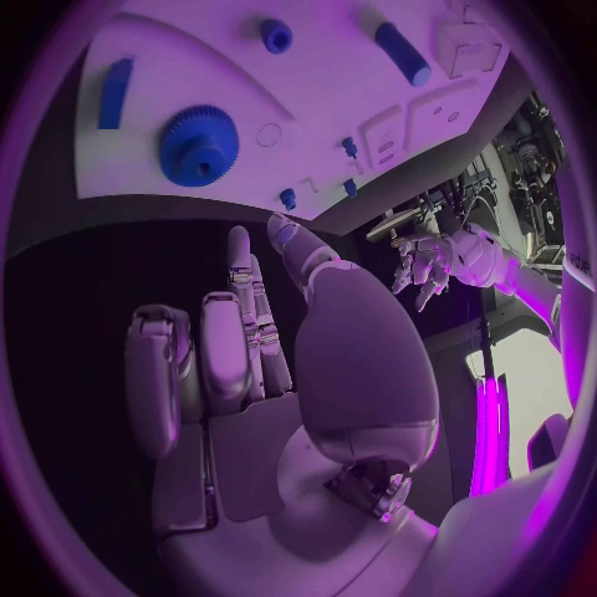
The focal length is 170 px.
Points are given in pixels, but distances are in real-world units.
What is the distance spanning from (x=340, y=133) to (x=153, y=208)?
0.210 metres

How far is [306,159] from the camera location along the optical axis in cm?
17.5

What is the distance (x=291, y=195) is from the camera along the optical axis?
21.9 cm

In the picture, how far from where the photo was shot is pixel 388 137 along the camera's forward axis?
6.24 inches

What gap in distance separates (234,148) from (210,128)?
0.97 inches

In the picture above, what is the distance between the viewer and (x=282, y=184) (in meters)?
0.205

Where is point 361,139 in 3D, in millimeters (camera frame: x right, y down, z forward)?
(85, -160, 165)

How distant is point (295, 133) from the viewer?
13.1 centimetres

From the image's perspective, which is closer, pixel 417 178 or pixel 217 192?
pixel 217 192

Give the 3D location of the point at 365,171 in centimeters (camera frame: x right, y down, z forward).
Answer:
(12.3, -17.7, 24.4)

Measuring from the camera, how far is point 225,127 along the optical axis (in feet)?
0.290

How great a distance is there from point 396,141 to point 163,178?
11.00 inches

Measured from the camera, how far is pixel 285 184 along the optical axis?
207mm

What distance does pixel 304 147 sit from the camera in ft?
0.502

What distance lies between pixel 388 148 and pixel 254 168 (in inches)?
7.50

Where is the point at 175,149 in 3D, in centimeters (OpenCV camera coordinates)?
(-8.0, -8.1, 8.0)

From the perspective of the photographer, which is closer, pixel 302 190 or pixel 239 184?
pixel 239 184

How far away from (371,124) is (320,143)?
63 mm

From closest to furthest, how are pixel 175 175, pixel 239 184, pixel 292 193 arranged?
pixel 175 175, pixel 239 184, pixel 292 193

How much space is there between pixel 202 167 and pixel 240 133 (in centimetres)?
3.9

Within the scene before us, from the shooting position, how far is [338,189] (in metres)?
0.284

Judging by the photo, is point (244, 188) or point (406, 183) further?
point (406, 183)

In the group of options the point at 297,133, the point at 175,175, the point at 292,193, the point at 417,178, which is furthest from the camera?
the point at 417,178
